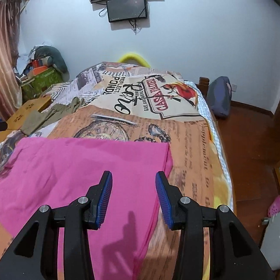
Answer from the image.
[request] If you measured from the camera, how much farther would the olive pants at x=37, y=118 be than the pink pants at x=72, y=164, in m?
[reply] 0.260 m.
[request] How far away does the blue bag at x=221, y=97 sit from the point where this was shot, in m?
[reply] 1.128 m.
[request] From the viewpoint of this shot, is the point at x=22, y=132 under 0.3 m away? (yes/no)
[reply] No.
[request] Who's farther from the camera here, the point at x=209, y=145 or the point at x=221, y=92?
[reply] The point at x=221, y=92.
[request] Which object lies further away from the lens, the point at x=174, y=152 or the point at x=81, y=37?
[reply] The point at x=81, y=37.
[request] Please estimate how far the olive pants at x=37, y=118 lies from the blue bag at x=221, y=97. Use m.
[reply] 1.493 m.
